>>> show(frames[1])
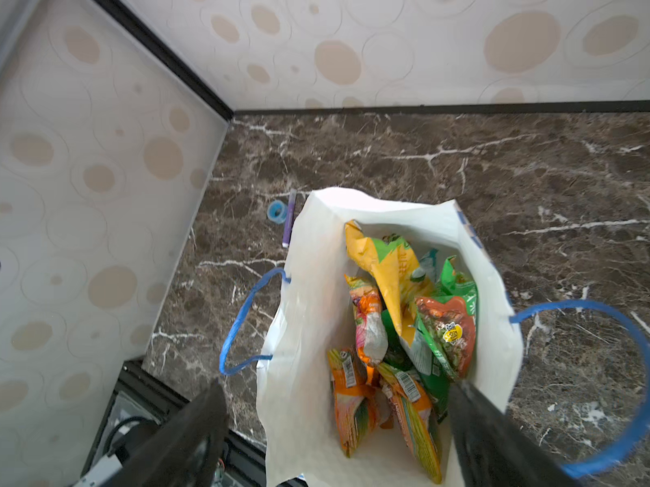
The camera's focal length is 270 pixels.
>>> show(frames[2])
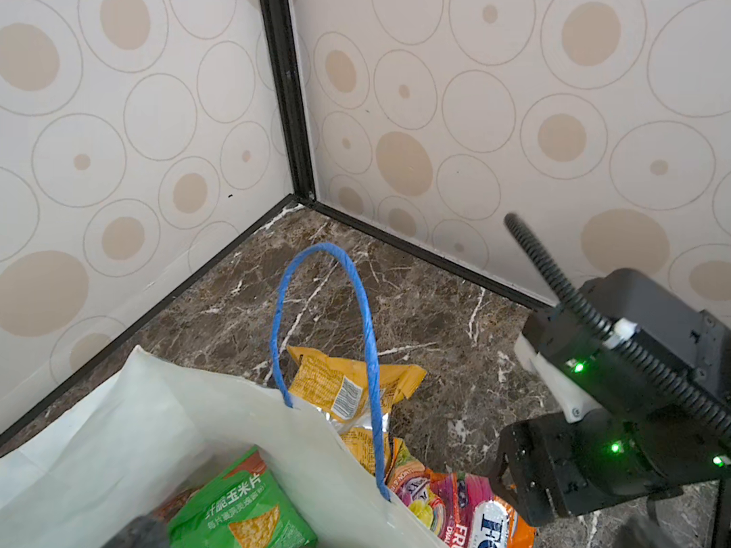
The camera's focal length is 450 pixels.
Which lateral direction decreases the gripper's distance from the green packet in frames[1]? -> right
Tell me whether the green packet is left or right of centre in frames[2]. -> left
